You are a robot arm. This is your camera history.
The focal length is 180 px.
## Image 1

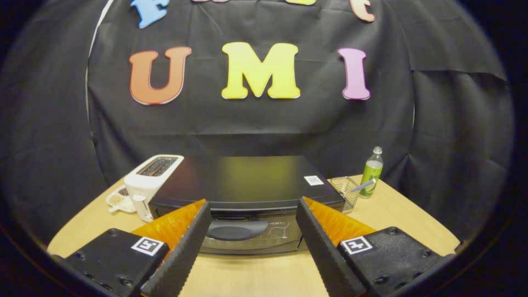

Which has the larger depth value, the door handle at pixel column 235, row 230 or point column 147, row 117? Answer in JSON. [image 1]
{"answer": "point column 147, row 117"}

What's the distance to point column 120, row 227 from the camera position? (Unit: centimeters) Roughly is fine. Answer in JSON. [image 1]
{"answer_cm": 34}

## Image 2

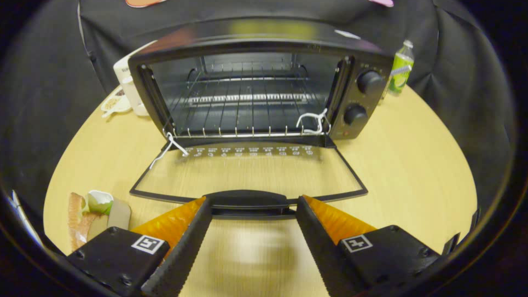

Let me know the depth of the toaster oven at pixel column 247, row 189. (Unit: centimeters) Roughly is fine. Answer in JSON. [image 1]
{"answer_cm": 31}

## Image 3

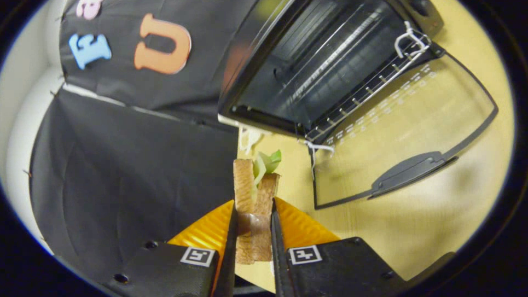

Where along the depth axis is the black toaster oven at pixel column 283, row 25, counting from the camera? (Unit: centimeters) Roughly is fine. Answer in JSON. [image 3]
{"answer_cm": 13}

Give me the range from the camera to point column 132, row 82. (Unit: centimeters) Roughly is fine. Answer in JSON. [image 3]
{"answer_cm": 77}

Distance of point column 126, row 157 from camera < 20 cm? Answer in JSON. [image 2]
{"answer": false}

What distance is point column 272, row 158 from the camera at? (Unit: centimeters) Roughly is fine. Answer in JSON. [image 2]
{"answer_cm": 29}

